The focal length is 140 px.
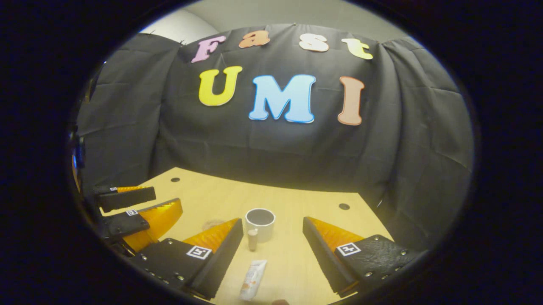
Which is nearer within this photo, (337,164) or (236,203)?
(236,203)

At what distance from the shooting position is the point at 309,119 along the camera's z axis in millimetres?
639

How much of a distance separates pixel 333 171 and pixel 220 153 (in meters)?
0.657

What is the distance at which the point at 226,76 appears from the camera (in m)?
0.683

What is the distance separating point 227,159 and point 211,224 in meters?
0.490

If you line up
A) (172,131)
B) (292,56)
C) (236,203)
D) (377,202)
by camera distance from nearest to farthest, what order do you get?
(236,203) < (292,56) < (377,202) < (172,131)

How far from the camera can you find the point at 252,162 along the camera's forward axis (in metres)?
0.747

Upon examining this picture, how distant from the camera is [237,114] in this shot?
71.3 centimetres

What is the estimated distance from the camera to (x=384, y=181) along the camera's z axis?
61.3cm

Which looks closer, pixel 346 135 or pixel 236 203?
pixel 236 203

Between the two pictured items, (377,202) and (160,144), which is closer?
(377,202)

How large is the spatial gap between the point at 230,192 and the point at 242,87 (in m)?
0.649

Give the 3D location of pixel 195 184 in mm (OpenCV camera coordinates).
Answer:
(-372, 155, 571)

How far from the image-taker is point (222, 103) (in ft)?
2.354

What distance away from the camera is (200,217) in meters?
0.367

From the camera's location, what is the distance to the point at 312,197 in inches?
21.98

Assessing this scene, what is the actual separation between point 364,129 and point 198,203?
876 mm

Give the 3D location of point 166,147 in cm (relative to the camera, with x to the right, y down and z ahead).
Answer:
(-85.2, -8.5, 84.3)

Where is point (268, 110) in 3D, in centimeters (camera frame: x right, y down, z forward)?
(-1.8, -27.4, 67.9)

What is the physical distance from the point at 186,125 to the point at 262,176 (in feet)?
2.127

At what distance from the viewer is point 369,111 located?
1.836 feet

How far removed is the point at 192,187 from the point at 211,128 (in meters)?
0.414

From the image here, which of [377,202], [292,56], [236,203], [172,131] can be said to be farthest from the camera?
[172,131]
